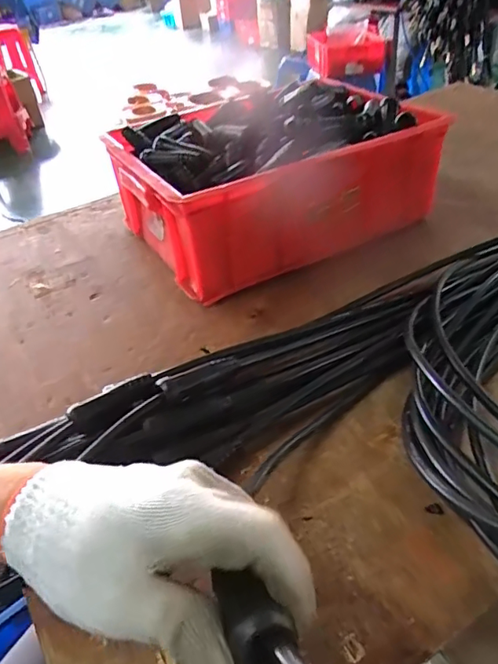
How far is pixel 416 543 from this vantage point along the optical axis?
38.6cm

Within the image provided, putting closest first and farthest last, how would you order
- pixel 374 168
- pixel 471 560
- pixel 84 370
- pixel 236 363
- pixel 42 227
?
pixel 471 560 < pixel 236 363 < pixel 84 370 < pixel 374 168 < pixel 42 227

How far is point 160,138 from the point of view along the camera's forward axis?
0.670 metres

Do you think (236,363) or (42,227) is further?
(42,227)

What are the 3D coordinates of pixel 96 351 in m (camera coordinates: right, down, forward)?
(-0.173, 0.022, 0.589)

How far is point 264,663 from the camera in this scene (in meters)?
0.202

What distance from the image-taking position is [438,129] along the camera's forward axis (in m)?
0.659

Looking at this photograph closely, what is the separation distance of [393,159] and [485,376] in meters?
0.302

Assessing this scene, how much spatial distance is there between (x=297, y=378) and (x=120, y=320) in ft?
0.817

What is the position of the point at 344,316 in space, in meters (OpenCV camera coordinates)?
(0.104, -0.017, 0.565)

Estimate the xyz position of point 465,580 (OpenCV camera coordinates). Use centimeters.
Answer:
(15.0, 17.3, 36.2)

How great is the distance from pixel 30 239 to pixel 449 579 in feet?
2.468

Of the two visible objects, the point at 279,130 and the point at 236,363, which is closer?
the point at 236,363

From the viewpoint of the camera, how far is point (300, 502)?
415mm

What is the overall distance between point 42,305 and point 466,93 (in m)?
0.942

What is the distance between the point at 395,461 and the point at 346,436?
4.6cm

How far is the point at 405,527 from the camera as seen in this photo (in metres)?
0.398

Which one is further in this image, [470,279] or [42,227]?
[42,227]

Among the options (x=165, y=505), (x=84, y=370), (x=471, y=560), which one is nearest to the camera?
(x=165, y=505)

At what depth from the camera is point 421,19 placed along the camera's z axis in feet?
6.948

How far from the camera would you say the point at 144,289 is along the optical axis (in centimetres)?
67.2

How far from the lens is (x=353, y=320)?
1.838 ft

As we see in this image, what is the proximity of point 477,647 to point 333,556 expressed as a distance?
4.15 inches
